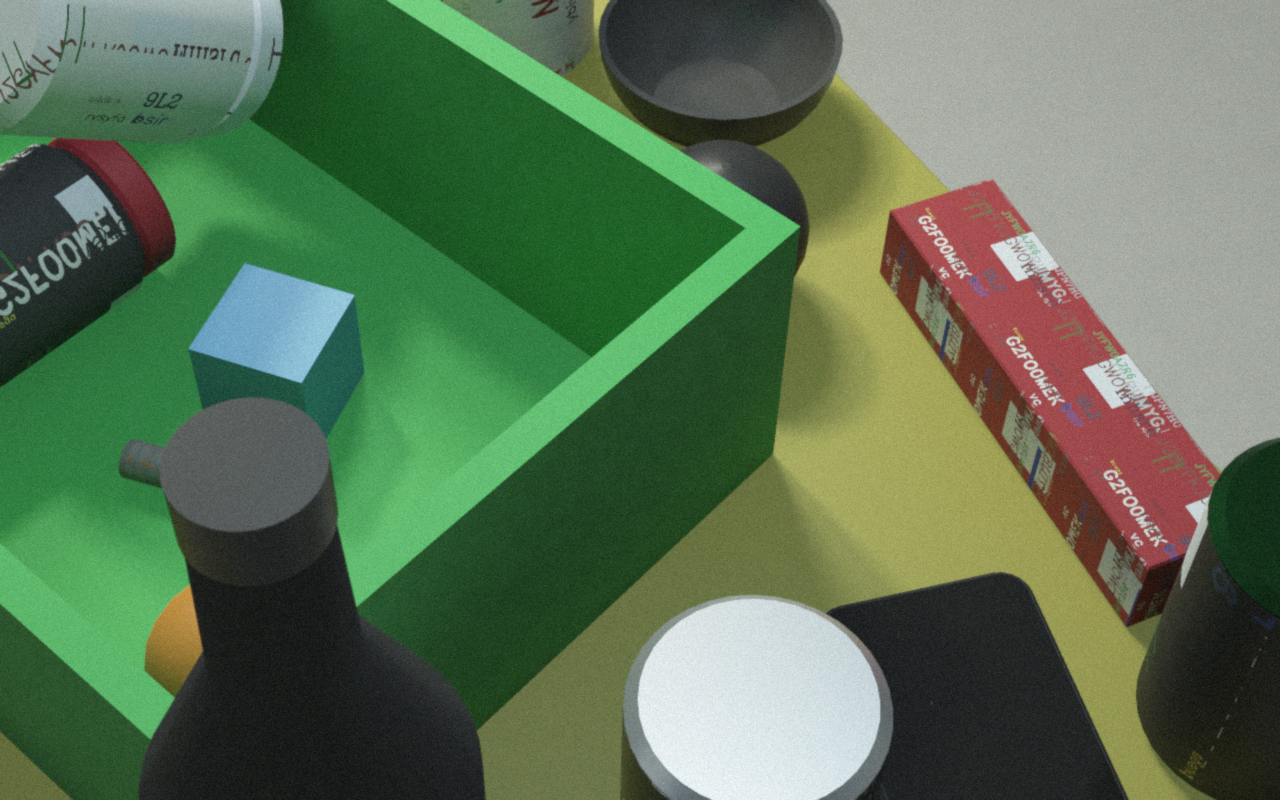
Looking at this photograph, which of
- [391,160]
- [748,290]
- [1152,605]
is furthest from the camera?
[391,160]

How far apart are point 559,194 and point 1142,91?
133.7 cm

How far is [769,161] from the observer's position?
75.6 centimetres

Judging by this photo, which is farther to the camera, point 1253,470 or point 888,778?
point 888,778

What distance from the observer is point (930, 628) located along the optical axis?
2.268 feet

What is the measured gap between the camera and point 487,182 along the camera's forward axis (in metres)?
0.746

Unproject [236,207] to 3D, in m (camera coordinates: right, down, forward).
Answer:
(-0.161, -0.077, 0.816)

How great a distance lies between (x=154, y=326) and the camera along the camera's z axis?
775 mm

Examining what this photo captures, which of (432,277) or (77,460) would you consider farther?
(432,277)

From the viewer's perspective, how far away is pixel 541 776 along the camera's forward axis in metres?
0.662

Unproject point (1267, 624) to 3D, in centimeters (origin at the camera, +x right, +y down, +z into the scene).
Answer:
(18.0, 6.4, 58.6)

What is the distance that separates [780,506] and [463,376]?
12.9 cm

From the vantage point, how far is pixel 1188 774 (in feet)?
2.157

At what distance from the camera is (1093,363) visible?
0.730m

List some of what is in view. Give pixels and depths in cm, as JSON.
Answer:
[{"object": "box", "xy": [1053, 390], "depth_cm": 72.2}, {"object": "jar", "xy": [72, 242], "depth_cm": 72.8}]

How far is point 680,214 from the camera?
0.673m

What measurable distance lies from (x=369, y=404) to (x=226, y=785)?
34.9 centimetres

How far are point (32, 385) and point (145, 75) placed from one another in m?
0.133
